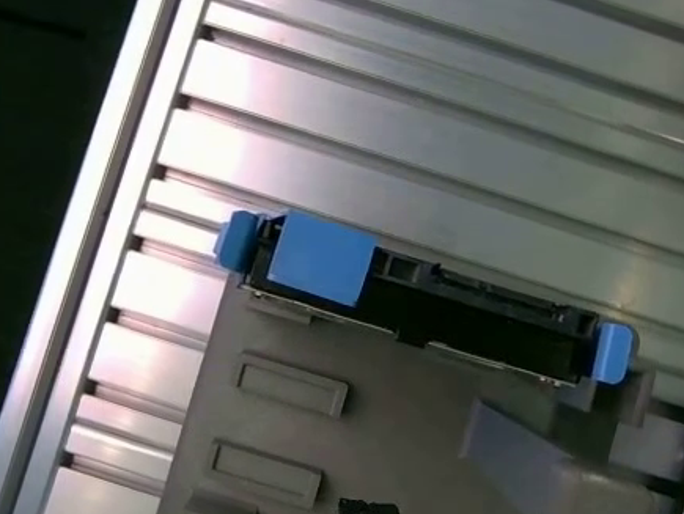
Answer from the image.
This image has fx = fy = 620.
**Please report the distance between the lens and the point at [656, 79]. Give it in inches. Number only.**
13.4

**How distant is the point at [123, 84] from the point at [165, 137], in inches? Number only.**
1.4

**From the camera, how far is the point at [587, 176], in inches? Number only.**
13.3

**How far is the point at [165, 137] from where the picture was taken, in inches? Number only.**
13.0

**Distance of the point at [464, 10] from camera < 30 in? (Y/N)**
Y

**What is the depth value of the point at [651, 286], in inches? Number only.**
13.2

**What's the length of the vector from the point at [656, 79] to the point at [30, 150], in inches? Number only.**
43.1

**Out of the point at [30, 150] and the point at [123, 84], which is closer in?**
point at [123, 84]

